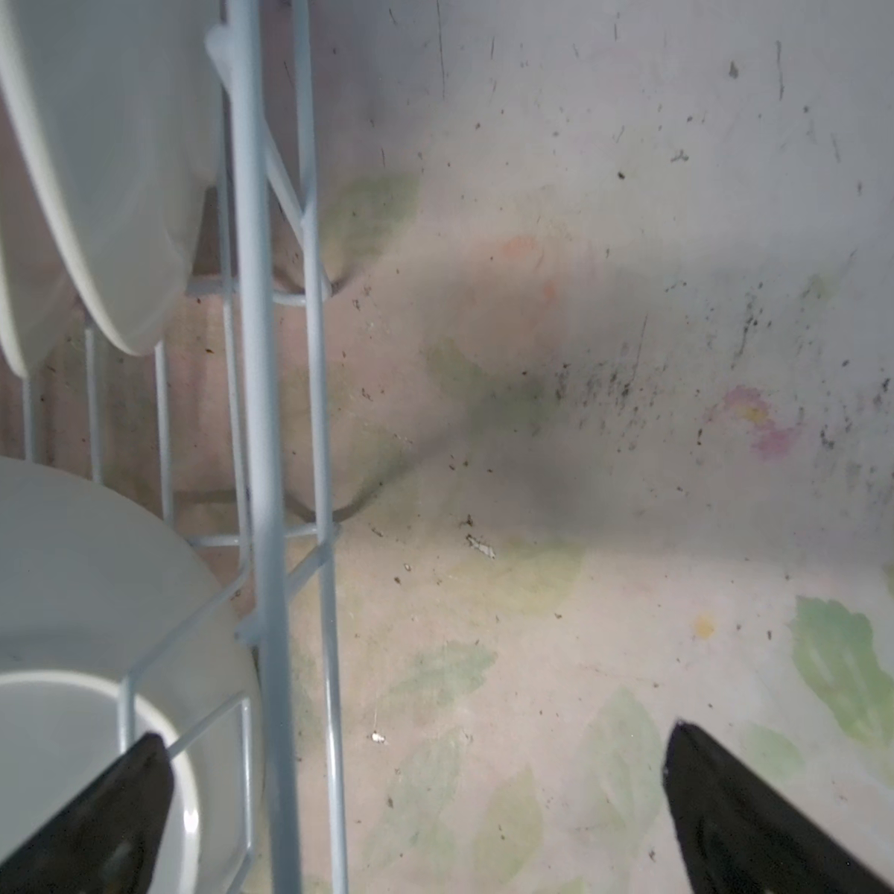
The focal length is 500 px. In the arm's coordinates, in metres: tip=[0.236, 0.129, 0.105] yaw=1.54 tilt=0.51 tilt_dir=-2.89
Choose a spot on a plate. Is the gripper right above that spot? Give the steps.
Plate: at (16, 249)
Spot straight below the gripper: (446, 618)
Offset right in the picture ~ -0.066 m
Offset up in the picture ~ 0.086 m
Picture right, in the arm's axes = (cos(yaw), sin(yaw)) = (cos(1.54), sin(1.54)) = (0.031, 1.000)
Picture up, in the arm's axes = (-sin(yaw), cos(yaw)) = (-1.000, 0.031)
Move = offset right * picture right + offset up * picture up = -0.066 * (0.031, 1.000) + 0.086 * (-1.000, 0.031) = (-0.088, -0.063) m
Target = tip + move = (0.236, 0.129) + (-0.088, -0.063) = (0.148, 0.066) m
Length of the move = sqrt((-0.088)**2 + (-0.063)**2) = 0.108 m
Lined up (within 0.02 m)? 0.108 >= 0.02, so no
